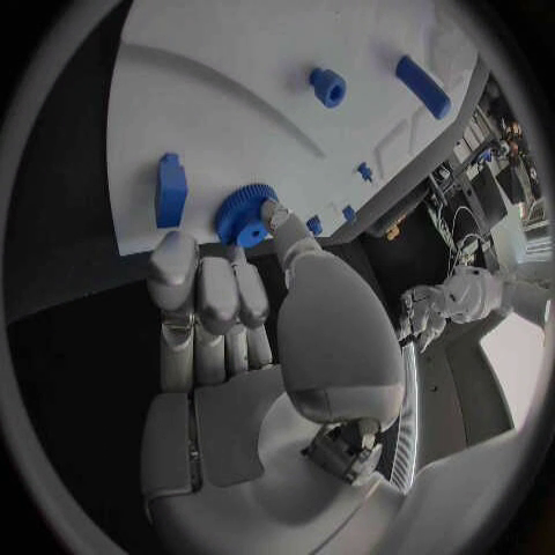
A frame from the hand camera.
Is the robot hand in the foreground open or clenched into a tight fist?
Open, fingers partly extended
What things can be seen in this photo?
Robot hands, blue plastic parts, a white surface, cables
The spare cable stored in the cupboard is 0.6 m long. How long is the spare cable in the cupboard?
0.6 m
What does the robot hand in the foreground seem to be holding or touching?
Its thumb and fingers are at a round blue toothed part.
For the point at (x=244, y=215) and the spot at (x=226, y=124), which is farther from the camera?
point at (x=244, y=215)
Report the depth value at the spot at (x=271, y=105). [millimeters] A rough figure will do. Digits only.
66
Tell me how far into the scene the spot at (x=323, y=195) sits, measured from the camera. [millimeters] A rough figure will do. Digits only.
188
